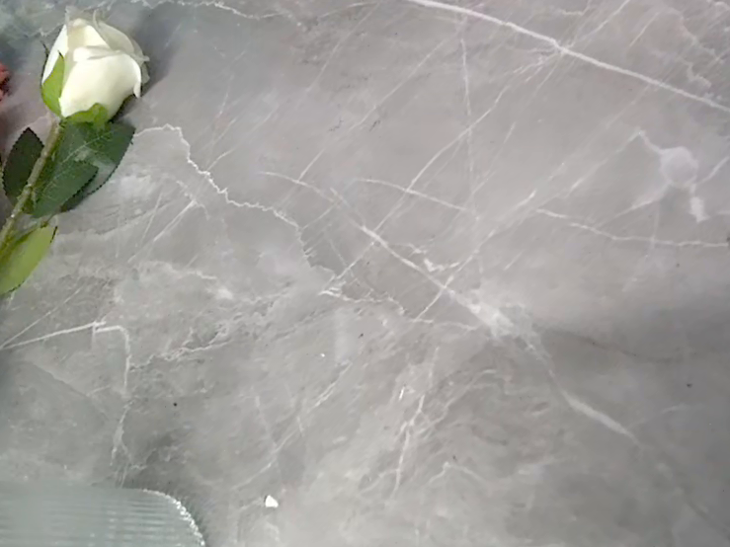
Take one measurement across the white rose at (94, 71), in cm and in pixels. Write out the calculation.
True span ≈ 4.5 cm
Edges: (82, 110), (110, 26)
Span in the image = √((110 - 82)² + (110 - 26)²) = 89 px
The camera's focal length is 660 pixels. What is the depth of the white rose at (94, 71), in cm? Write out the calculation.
Depth = focal length · true span / span in the image = 660 · 4.5 / 89 = 33.4 cm
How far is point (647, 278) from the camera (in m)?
0.201
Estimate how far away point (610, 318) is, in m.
0.202
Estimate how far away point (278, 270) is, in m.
0.281
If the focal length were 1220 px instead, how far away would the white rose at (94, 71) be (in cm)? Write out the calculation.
Depth = focal length · true span / span in the image = 1220 · 4.5 / 89 = 61.7 cm
